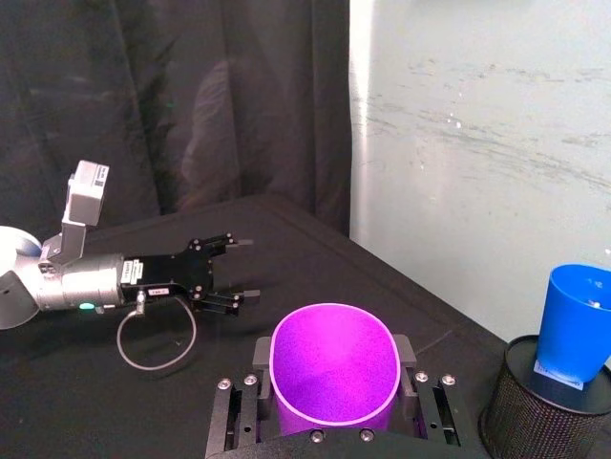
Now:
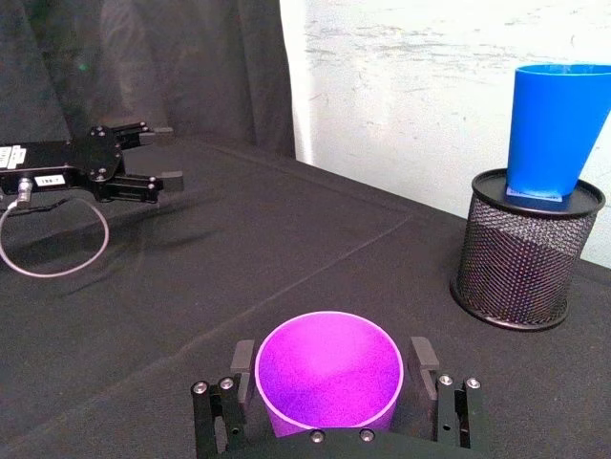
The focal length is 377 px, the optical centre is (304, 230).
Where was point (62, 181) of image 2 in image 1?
[167, 292]
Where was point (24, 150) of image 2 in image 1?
[141, 264]
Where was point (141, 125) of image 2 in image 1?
[228, 237]
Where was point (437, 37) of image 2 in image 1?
[496, 137]
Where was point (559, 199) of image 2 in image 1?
[581, 386]
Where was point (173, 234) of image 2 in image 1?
[242, 321]
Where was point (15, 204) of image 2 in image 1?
[134, 313]
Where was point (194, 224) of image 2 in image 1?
[260, 311]
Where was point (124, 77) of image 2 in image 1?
[206, 146]
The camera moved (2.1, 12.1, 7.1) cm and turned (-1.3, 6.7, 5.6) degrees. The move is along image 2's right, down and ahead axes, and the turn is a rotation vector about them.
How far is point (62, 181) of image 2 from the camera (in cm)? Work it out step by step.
In image 1: (167, 292)
Lens distortion: small
With the camera's turn undone = (167, 292) rotated by (1.3, -6.7, -5.6) degrees = (122, 302)
Shift in y = 302 - 181 = 121 px
Pixels from centre = 302 - 230 = 72 px
Depth = (focal length · move down - pixels from centre · move ahead) / shift = (377 · 12.1 - 72 · 7.1) / 121 = (4561.7 - 511.2) / 121 = 4050.5 / 121 = 33.5 cm
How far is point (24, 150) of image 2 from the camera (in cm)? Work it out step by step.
In image 1: (141, 264)
Lens distortion: small
With the camera's turn undone = (141, 264) rotated by (1.3, -6.7, -5.6) degrees = (90, 276)
Shift in y = 276 - 150 = 126 px
Pixels from centre = 276 - 230 = 46 px
Depth = (focal length · move down - pixels from centre · move ahead) / shift = (377 · 12.1 - 46 · 7.1) / 126 = (4561.7 - 326.6) / 126 = 4235.1 / 126 = 33.6 cm
